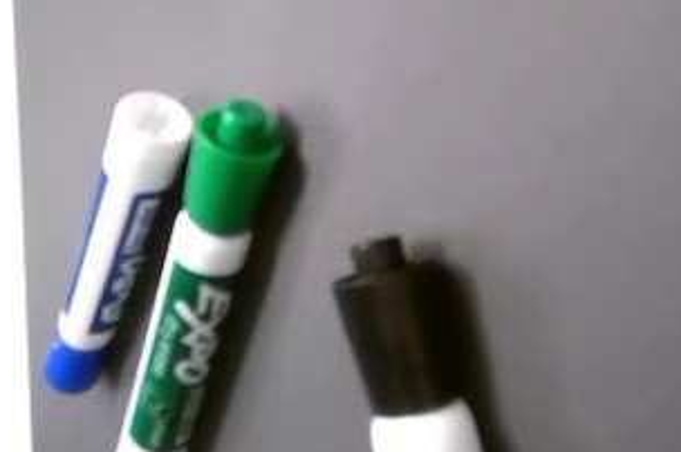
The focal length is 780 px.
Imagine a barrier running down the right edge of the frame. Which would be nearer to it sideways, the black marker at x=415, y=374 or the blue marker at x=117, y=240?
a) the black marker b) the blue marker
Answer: a) the black marker
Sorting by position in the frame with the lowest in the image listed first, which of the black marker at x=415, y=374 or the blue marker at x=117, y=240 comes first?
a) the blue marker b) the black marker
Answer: b) the black marker
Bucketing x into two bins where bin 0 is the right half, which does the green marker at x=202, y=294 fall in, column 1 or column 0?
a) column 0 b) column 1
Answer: b) column 1
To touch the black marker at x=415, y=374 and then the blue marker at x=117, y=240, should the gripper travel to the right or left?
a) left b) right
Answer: a) left
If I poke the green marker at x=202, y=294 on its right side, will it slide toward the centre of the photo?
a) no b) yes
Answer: a) no
